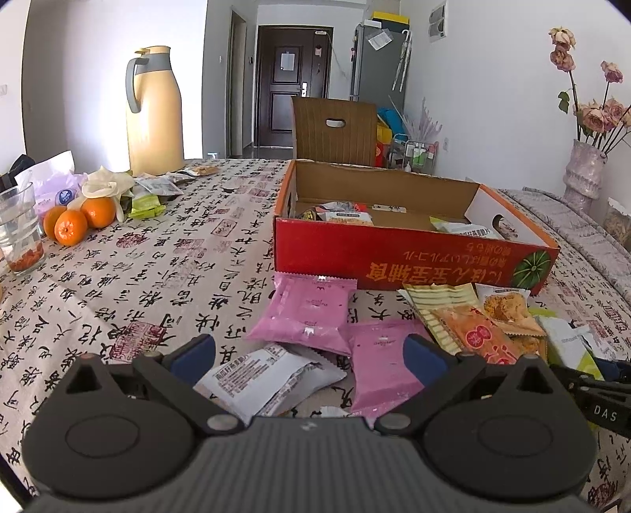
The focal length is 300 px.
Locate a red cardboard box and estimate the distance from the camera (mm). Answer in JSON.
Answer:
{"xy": [394, 260], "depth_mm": 261}

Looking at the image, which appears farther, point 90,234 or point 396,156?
point 396,156

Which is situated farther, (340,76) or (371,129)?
(340,76)

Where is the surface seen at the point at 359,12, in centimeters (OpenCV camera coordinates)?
(75.9, -389.8, 328.6)

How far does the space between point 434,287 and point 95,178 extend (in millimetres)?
505

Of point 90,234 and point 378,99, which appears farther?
point 378,99

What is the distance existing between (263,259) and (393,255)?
0.139 metres

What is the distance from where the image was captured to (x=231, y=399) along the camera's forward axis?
0.159 meters

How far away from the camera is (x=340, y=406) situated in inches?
6.92

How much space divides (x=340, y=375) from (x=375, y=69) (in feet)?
10.436

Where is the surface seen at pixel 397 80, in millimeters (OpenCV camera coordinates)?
(905, -1914, 2552)

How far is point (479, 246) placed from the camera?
0.819 feet

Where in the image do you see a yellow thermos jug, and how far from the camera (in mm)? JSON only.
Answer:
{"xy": [154, 115], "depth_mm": 514}

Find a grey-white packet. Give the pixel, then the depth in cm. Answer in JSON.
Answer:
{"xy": [272, 379], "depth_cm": 17.1}

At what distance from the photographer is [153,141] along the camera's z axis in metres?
0.541

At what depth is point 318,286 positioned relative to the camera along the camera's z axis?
0.834ft

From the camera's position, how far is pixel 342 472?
0.144 ft

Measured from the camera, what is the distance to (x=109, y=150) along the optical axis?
2468 mm

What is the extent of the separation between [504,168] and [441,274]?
1281mm

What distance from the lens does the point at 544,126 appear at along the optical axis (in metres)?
0.808

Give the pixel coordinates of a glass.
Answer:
(17,229)
